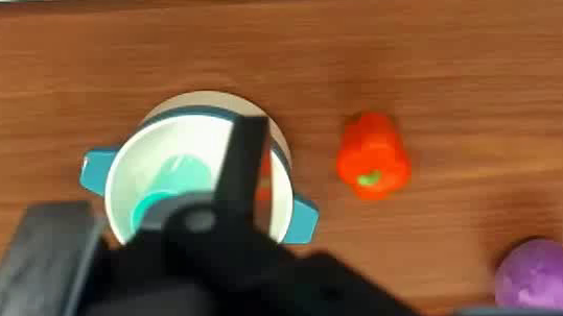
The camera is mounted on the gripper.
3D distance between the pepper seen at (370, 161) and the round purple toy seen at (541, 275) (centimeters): 16.0
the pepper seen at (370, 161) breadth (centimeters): 4.8
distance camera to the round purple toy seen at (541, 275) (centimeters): 55.3
